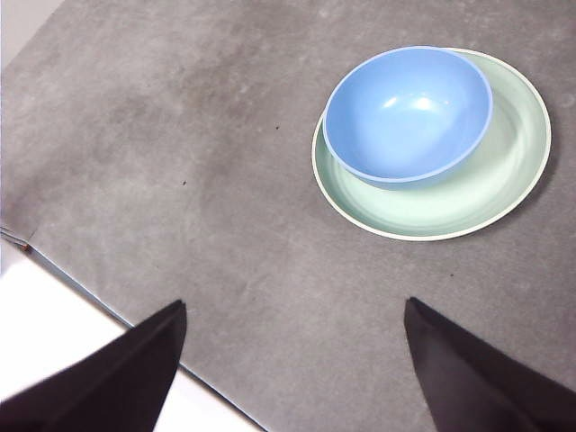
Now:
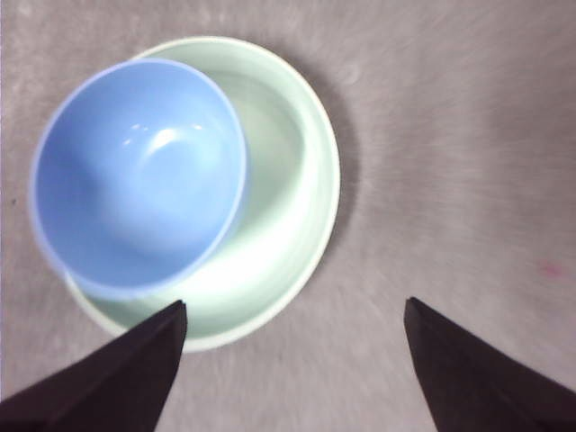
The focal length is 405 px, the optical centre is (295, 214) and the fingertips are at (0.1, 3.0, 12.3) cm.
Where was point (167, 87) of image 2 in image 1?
[439, 70]
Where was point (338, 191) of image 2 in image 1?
[539, 175]
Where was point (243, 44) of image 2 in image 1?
[494, 59]
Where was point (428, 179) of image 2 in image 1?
out of view
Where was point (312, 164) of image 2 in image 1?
[520, 153]
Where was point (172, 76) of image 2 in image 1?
[447, 62]
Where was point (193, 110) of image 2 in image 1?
[453, 89]
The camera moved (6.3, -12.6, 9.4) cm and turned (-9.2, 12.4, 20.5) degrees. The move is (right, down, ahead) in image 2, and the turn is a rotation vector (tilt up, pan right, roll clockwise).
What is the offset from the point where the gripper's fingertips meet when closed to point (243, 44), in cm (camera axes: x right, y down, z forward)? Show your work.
Same point in image 1: (494, 59)
Lens distortion: small
Corrected for the turn = (494, 59) rotated by (9.2, -12.4, -20.5) degrees = (330, -55)
Shift in y = -55 − 44 = -99 px
Pixels from centre = -55 − 214 = -269 px
Depth = (focal length × move down − pixels from centre × move ahead) ÷ shift = (405 × (-12.6) − (-269) × 9.4) ÷ (-99) = (-5103 − (-2528.6)) ÷ (-99) = -2574.4 ÷ (-99) = 26.0 cm
Right of the camera = (x − centre x) × depth ÷ focal length = (243 − 295) × 26.0 ÷ 405 = -3.3 cm
Down from the camera = (y − centre y) × depth ÷ focal length = (44 − 214) × 26.0 ÷ 405 = -10.9 cm
From the fingertips = (right, down, depth) − fingertips = (-3.3, -10.9, 26.0) − (0.1, 3.0, 12.3) = (-3.4, -13.9, 13.7) cm
Between the fingers? no
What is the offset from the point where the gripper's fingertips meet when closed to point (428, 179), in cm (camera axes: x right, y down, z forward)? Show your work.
Same point in image 1: out of view, so can't triangulate
Estimated depth ≈ 25.0 cm
Right of the camera = (x − centre x) × depth ÷ focal length = (428 − 295) × 25.0 ÷ 405 = 8.2 cm
Down from the camera = (y − centre y) × depth ÷ focal length = (179 − 214) × 25.0 ÷ 405 = -2.2 cm
From the fingertips = (right, down, depth) − fingertips = (8.2, -2.2, 25.0) − (0.1, 3.0, 12.3) = (8.1, -5.2, 12.7) cm
Between the fingers? no
